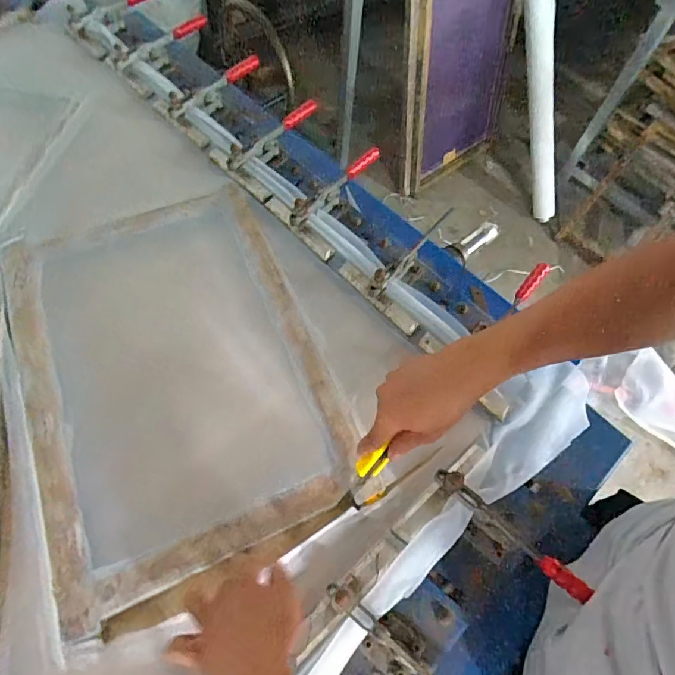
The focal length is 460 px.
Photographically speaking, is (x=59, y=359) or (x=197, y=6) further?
(x=197, y=6)

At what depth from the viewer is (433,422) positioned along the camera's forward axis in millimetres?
424

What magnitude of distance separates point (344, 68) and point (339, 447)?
156.2cm

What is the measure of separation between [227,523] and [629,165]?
1.841 meters

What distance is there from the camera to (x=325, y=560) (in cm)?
51.2

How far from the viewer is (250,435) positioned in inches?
22.86

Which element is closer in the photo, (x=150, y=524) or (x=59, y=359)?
(x=150, y=524)

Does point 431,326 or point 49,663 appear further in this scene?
point 431,326

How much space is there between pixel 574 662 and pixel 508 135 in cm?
198.7

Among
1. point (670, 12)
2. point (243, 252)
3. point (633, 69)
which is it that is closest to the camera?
point (243, 252)

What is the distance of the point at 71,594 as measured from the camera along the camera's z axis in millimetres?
474

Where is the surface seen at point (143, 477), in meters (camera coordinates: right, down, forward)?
(-0.232, 0.166, 0.545)

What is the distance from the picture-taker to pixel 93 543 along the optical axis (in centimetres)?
50.0

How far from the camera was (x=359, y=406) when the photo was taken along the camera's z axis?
58.9 cm

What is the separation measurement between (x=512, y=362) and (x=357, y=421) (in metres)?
0.235

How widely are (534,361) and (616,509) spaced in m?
0.328

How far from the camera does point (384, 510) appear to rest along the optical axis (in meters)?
0.532

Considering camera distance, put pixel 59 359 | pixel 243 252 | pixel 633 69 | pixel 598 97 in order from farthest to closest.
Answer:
1. pixel 598 97
2. pixel 633 69
3. pixel 243 252
4. pixel 59 359

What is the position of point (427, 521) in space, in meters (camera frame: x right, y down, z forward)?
(0.101, 0.207, 0.515)

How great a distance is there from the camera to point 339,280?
26.79 inches

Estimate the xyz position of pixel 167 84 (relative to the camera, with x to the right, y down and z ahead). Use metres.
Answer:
(-0.314, -0.468, 0.845)

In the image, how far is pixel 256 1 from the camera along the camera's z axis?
1.894m

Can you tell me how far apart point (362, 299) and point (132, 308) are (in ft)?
1.069
